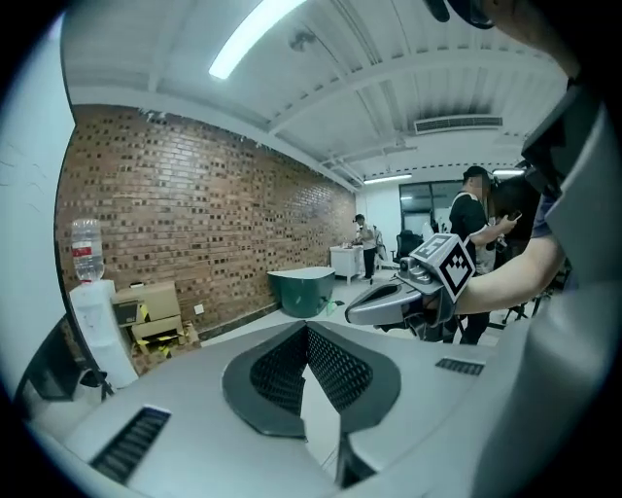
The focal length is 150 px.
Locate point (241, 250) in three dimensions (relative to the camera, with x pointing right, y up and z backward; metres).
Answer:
(-0.811, -0.082, -1.693)

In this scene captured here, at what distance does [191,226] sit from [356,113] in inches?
102.94

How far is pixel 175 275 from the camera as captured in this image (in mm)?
1114

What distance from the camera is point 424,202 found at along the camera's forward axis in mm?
3688

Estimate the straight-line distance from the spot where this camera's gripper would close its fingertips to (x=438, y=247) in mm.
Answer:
193

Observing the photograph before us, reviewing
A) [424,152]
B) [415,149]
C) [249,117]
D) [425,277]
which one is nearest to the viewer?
[425,277]

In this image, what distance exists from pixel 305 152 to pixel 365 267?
288.1cm

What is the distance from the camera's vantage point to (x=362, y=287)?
9.597 feet

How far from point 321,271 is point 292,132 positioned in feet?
8.122

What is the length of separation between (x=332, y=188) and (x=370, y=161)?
47.25 inches

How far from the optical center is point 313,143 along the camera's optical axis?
2.464 m

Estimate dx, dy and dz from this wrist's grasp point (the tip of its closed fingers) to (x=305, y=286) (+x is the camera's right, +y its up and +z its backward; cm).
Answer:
(-3.7, -45.6, -159.2)

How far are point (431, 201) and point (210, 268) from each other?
17.990ft

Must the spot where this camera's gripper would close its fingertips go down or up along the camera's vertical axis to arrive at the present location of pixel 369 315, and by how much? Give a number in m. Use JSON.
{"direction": "down", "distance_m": 0.041}

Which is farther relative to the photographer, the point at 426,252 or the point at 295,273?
the point at 295,273

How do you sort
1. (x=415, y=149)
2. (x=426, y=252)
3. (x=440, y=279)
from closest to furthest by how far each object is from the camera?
(x=440, y=279)
(x=426, y=252)
(x=415, y=149)

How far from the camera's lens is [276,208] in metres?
2.099

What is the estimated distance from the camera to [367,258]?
3.326 meters

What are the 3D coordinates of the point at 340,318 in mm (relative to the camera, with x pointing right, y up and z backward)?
(440, -1014, -1831)

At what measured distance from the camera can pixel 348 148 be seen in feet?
8.497

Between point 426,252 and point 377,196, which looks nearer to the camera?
point 426,252

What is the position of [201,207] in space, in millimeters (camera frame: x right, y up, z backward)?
(-1109, 377, -1311)

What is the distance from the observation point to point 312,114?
173.9cm

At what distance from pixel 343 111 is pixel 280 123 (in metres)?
0.934

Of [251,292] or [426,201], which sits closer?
[251,292]

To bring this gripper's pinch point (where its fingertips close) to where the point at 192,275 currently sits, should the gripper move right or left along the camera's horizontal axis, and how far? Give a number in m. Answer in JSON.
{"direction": "left", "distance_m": 1.179}

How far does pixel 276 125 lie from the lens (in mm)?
1778
